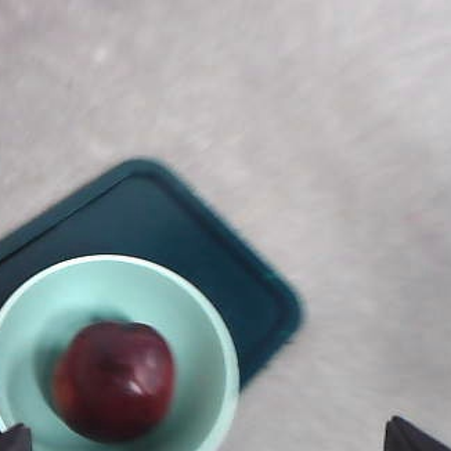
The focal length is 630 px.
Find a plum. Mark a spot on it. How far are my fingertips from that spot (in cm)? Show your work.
Where the fingertips would meet: at (216, 438), depth ≈ 12.3 cm
Plum: at (114, 382), depth ≈ 30.4 cm
Ahead = object depth - fingertip depth = 30.4 - 12.3 = 18.1 cm
Right of the fingertips ≈ -4.8 cm
Down from the fingertips ≈ 1.7 cm
Distance = sqrt(ahead^2 + right^2 + down^2) = sqrt(18.1^2 + (-4.8)^2 + 1.7^2) = 18.8 cm
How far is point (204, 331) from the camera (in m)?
0.34
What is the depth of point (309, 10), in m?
0.56
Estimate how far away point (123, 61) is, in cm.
47.4
